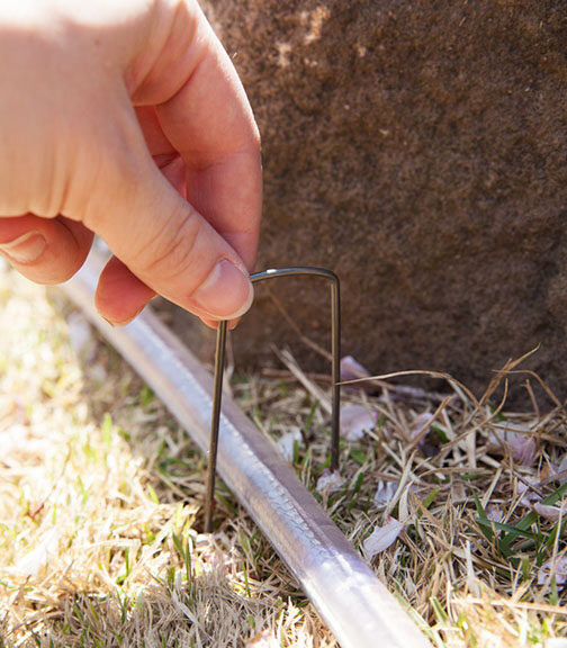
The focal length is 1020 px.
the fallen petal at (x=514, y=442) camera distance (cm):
37
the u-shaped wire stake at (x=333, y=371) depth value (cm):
36
